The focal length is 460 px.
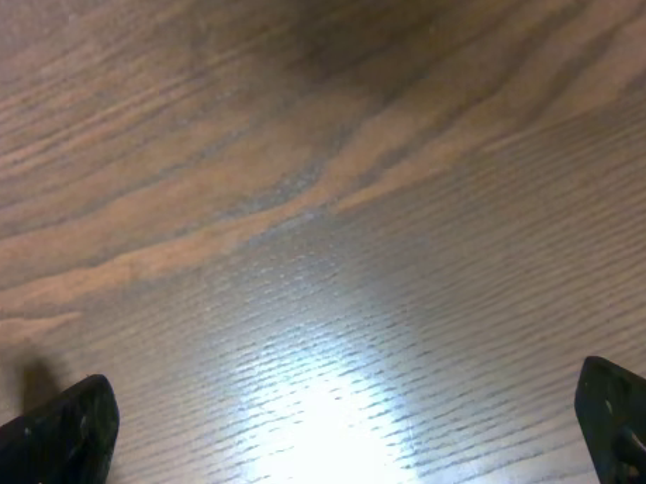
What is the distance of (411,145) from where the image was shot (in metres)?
0.210

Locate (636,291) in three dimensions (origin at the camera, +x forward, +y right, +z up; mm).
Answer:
(208, 147, -23)

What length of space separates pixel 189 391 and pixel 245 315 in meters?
0.051

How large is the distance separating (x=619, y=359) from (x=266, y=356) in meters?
0.171

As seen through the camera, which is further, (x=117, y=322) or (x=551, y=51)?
(x=117, y=322)

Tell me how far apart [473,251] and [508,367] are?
0.060m

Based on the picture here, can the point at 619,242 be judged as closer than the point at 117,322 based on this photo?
Yes

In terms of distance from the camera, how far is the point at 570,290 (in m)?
0.211

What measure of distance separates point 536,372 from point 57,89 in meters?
0.270

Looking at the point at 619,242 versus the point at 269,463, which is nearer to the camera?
the point at 619,242

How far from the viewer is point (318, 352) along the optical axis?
226 mm

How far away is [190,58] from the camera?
0.215 meters

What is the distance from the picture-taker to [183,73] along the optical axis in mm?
216

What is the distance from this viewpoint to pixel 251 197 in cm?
22.0

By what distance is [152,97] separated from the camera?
21.9 centimetres

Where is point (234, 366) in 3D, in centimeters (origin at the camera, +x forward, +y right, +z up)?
(23.1, -4.4, -6.3)

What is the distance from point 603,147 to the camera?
203mm

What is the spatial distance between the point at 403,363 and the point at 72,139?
0.640ft

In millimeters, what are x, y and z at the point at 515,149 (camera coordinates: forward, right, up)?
(206, 89, 42)

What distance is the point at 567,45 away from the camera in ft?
0.653

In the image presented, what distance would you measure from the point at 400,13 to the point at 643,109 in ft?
0.386
